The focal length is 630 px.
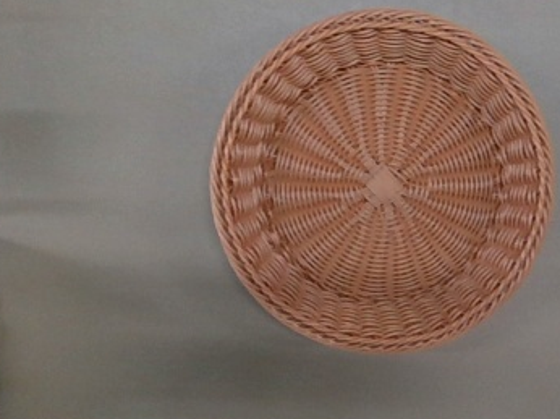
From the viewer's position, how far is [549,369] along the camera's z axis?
590mm

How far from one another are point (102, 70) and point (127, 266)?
18.0 centimetres

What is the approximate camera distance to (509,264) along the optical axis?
536mm

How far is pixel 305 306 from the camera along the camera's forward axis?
56.2cm

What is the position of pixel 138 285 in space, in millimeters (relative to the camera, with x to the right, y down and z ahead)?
(-132, 73, 619)

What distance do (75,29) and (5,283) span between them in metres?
0.245

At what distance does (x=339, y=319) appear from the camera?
563 mm

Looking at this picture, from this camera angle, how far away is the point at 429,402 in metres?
0.606

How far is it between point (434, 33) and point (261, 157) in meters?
0.184

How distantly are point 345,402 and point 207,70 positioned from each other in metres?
0.343

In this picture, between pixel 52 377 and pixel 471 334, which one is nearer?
pixel 471 334

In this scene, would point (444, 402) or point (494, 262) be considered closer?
point (494, 262)

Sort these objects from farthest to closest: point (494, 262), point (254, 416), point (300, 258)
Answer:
1. point (254, 416)
2. point (300, 258)
3. point (494, 262)

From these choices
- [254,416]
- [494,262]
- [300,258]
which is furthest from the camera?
[254,416]

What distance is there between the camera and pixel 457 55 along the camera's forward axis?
0.529 meters

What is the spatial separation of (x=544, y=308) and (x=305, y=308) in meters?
0.237

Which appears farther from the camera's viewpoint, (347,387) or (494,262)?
(347,387)

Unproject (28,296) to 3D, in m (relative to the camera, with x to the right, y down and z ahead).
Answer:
(-0.236, 0.084, 0.631)

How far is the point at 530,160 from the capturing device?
0.528 metres

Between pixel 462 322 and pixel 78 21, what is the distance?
0.432 metres

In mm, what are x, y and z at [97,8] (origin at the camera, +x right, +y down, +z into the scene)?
(-158, -176, 592)

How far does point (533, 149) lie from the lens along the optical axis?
52.2 centimetres

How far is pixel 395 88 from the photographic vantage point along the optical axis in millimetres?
563
